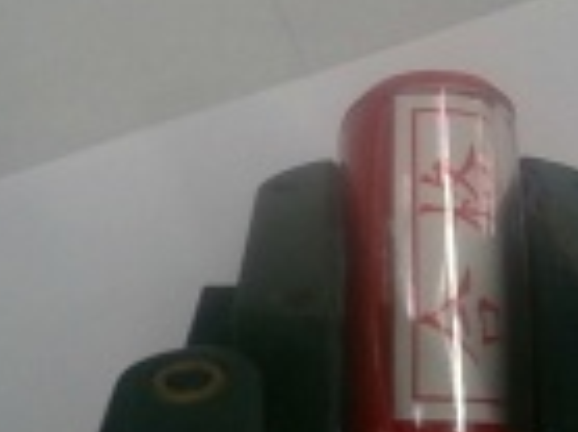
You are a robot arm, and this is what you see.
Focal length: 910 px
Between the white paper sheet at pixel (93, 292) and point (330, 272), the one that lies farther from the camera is the white paper sheet at pixel (93, 292).
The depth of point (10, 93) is 16.7 cm.
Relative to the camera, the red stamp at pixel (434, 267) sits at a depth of 9.1 cm.
